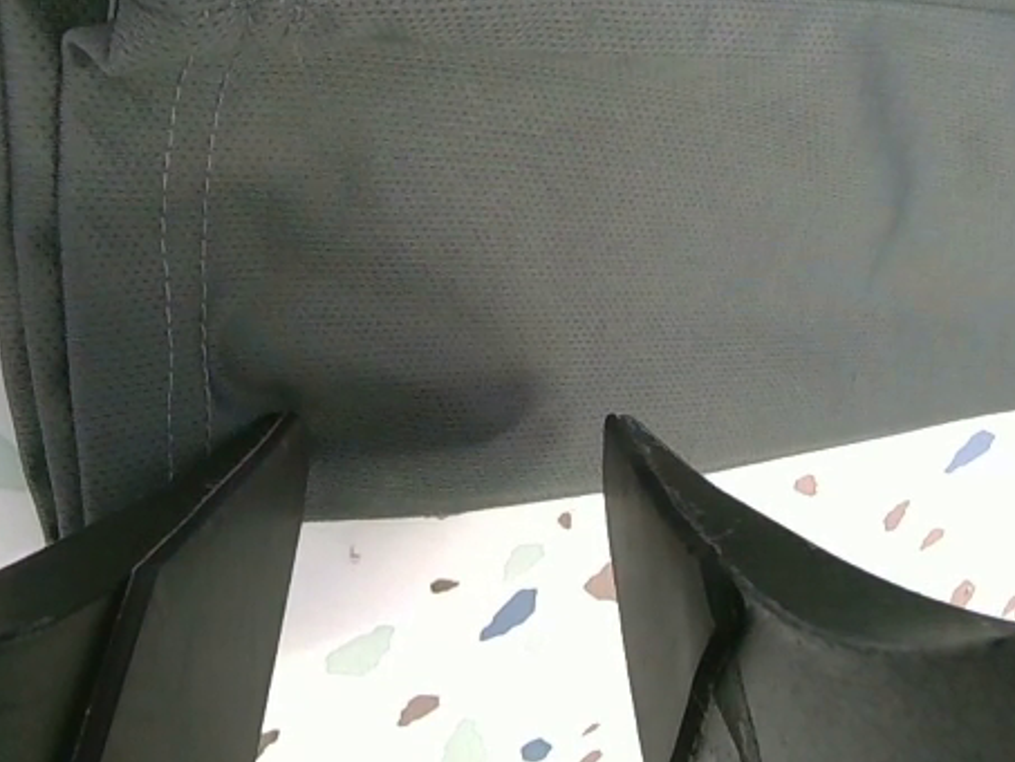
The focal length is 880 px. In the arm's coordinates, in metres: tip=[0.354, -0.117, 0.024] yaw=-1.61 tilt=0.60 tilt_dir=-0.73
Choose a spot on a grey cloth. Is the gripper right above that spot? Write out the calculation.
Grey cloth: at (455, 99)
Going straight down, the gripper lands at: (429, 401)
Gap right in the image ≈ 0.006 m
Gap up in the image ≈ 0.053 m
Image right, in the arm's axes = (cos(yaw), sin(yaw)) = (cos(-1.61), sin(-1.61)) = (-0.039, -0.999)
Image up, in the arm's axes = (-sin(yaw), cos(yaw)) = (0.999, -0.039)
Move = gap right · image right + gap up · image up = 0.006 · (-0.039, -0.999) + 0.053 · (0.999, -0.039) = (0.053, -0.008) m
Goal = tip + move = (0.354, -0.117) + (0.053, -0.008) = (0.407, -0.125) m
Distance to move = √(0.053² + (-0.008)²) = 0.054 m
Lined up (within 0.02 m)? 0.054 ≥ 0.02, so no
